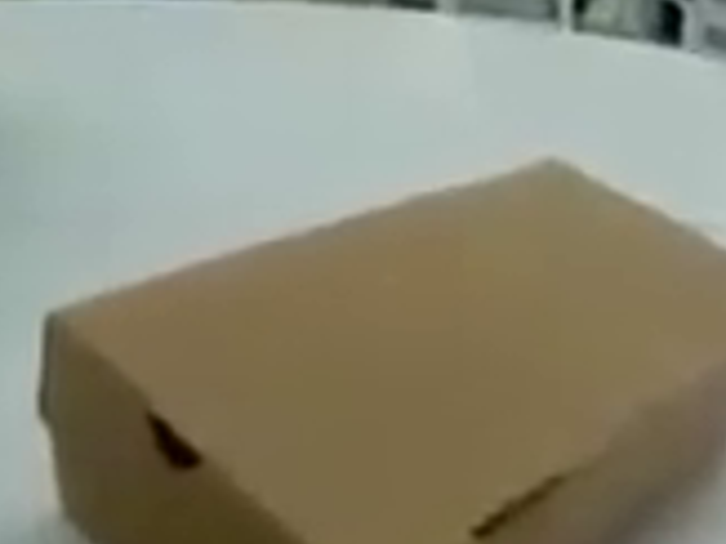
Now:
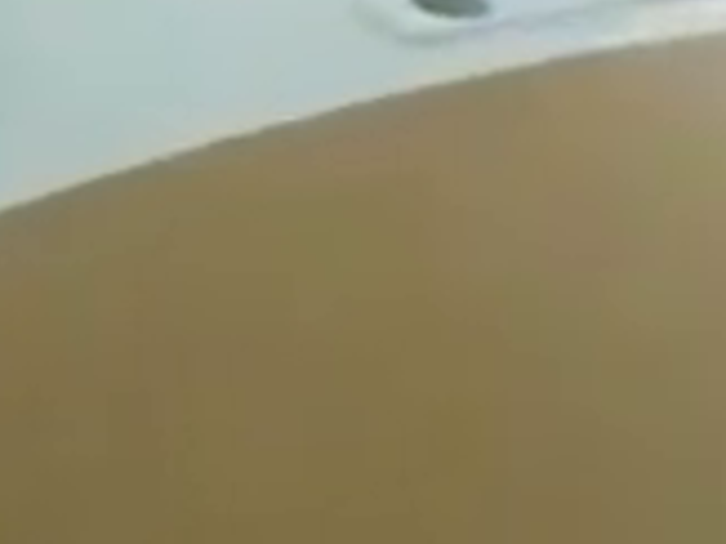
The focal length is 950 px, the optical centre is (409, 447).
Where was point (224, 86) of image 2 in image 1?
hidden
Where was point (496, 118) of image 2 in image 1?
[303, 279]
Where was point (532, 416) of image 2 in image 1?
[198, 410]
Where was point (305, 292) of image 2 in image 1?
[130, 334]
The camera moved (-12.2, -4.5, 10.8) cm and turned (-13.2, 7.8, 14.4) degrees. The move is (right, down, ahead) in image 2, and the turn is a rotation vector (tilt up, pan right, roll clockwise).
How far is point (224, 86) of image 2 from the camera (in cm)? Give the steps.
Same point in image 1: hidden, so can't triangulate
Depth ≈ 37.2 cm
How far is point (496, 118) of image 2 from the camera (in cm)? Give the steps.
Same point in image 1: (303, 279)
Lens distortion: too large to triangulate
Depth ≈ 19.3 cm
